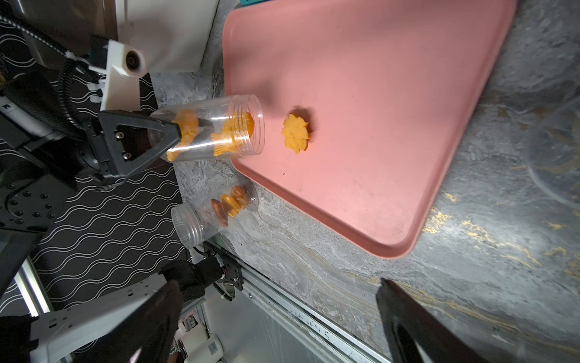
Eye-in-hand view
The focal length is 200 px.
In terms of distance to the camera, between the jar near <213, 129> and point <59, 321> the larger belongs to point <59, 321>.
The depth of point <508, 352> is 161 mm.
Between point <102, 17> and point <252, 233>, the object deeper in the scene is point <252, 233>.
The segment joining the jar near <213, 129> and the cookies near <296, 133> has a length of 93 mm.
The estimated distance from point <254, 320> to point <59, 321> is 362 mm.
